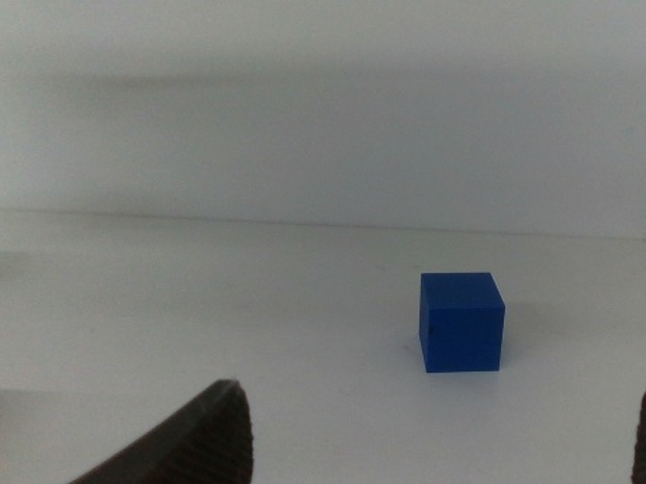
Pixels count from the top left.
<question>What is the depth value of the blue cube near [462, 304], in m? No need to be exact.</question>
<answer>Around 0.41 metres.</answer>
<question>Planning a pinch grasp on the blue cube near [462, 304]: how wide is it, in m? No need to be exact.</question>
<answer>The blue cube near [462, 304]: about 0.05 metres.</answer>
